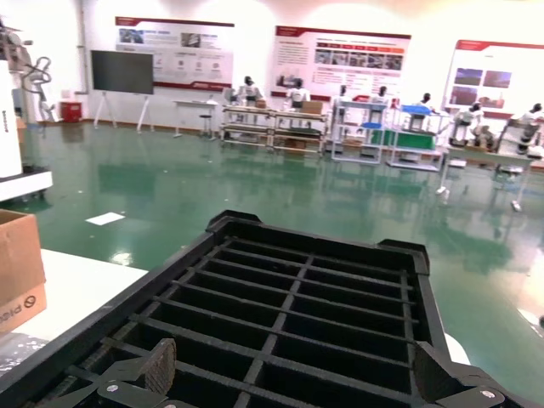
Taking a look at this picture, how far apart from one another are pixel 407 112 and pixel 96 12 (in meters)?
6.039

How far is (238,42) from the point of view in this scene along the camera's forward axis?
20.274 feet

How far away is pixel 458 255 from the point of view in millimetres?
2744

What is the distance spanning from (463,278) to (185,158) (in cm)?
408.3

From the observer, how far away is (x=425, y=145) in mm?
5534

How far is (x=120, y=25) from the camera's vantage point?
6.359 meters

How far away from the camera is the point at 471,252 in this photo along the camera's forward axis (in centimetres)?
282.2

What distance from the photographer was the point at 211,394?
0.284m

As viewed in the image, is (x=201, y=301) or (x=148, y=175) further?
(x=148, y=175)

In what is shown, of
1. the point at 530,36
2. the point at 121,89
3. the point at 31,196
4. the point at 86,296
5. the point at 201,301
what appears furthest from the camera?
the point at 121,89

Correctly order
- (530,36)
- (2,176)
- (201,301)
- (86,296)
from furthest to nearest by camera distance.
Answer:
(530,36) > (2,176) > (86,296) > (201,301)

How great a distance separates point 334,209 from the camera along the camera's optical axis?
3540 millimetres

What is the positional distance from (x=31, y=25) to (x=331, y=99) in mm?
5320

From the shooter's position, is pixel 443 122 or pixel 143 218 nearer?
pixel 143 218

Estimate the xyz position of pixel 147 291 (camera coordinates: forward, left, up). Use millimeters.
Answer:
(379, 144, -98)

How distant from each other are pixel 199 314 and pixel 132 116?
7.253 meters

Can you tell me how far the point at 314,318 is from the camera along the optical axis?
14.82 inches

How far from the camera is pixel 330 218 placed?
327.6 centimetres

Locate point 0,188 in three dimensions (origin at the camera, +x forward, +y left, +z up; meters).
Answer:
(2.599, 2.158, 0.141)

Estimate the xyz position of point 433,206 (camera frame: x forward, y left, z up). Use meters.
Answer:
(3.957, -1.900, -0.010)

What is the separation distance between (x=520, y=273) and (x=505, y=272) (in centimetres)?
12.6

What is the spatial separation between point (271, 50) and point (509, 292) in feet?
17.841
